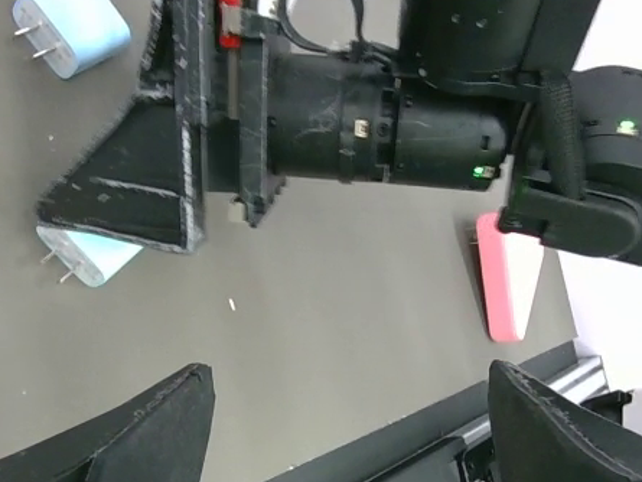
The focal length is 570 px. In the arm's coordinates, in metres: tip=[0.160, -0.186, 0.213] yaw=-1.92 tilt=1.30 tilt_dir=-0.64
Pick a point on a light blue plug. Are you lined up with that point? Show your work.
Light blue plug: at (69, 20)
Going straight down, the gripper lands at: (64, 423)
Offset right in the picture ≈ -0.040 m
Offset up in the picture ≈ 0.206 m
Picture right, in the arm's axes = (cos(yaw), sin(yaw)) = (cos(-1.92), sin(-1.92)) = (-0.342, -0.940)
Picture up, in the arm's axes = (-sin(yaw), cos(yaw)) = (0.940, -0.342)
Move = offset right · picture right + offset up · picture up = -0.040 · (-0.342, -0.940) + 0.206 · (0.940, -0.342) = (0.207, -0.033) m
New position = tip + move = (0.160, -0.186) + (0.207, -0.033) = (0.367, -0.219) m
Distance to move = √(0.207² + (-0.033)²) = 0.210 m
Lined up (within 0.02 m)? 0.210 ≥ 0.02, so no
